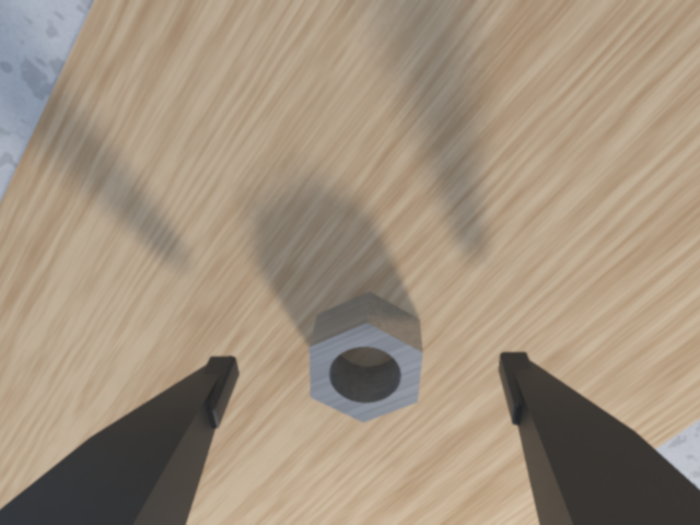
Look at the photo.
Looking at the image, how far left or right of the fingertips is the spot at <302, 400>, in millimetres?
Around 24 mm left.
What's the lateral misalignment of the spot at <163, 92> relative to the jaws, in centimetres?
5.0 cm left, approximately.
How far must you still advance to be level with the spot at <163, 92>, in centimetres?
1.6 cm.
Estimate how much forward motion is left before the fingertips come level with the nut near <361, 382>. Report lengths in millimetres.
It's 6 mm.
